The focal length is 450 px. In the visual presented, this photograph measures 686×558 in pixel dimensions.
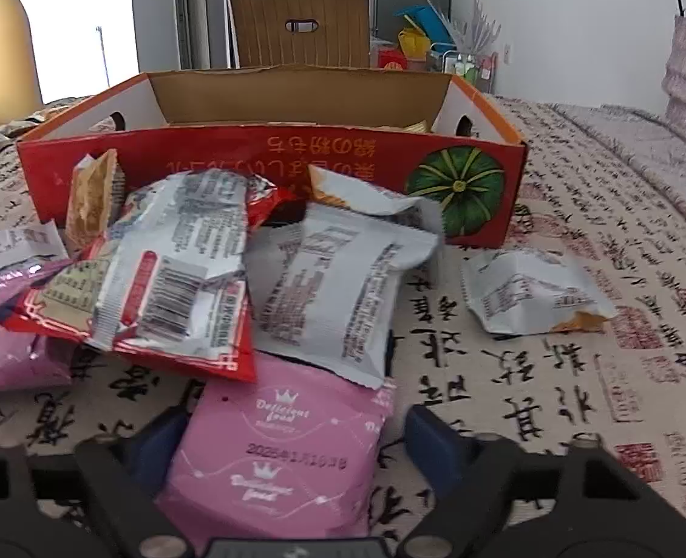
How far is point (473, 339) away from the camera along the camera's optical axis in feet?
0.67

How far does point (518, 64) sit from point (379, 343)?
1829 millimetres

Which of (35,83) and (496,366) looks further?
(35,83)

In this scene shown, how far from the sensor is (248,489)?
10.6 centimetres

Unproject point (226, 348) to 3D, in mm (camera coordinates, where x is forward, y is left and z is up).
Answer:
(147, 39, -23)

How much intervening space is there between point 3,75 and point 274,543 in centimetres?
78.7

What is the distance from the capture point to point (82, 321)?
0.443 ft

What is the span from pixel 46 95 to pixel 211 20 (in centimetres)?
181.1

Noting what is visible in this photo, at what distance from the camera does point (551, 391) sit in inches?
7.03

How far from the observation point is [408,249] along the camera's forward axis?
7.35 inches

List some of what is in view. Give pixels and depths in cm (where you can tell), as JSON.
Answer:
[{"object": "pink packet", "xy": [278, 453], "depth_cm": 11.5}, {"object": "red cardboard box", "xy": [235, 161]}]

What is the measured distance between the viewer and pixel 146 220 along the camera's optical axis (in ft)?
0.53

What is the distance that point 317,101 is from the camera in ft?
1.42

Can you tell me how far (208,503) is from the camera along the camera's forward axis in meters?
0.10

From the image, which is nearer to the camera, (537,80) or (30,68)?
(30,68)

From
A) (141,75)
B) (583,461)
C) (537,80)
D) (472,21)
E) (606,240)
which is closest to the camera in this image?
(583,461)

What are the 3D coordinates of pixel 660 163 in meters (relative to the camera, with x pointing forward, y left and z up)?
(0.483, -0.430, 0.160)
